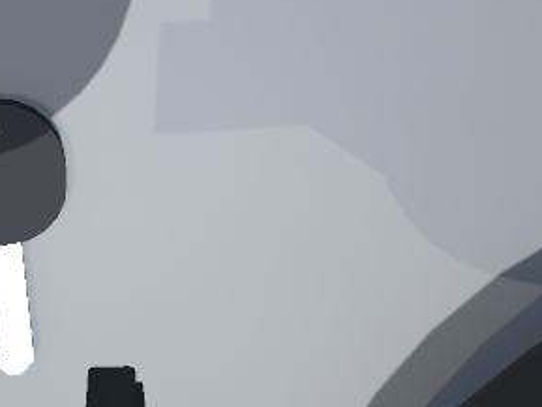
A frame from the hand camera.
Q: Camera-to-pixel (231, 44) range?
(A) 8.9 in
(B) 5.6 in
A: A
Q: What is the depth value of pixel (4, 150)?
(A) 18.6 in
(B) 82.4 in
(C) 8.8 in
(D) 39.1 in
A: C
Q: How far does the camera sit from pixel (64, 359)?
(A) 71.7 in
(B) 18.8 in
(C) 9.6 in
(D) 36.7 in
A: C
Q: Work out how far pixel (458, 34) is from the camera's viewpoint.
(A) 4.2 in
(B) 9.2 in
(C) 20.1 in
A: B
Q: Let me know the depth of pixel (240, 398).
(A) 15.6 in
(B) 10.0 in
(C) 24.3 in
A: B
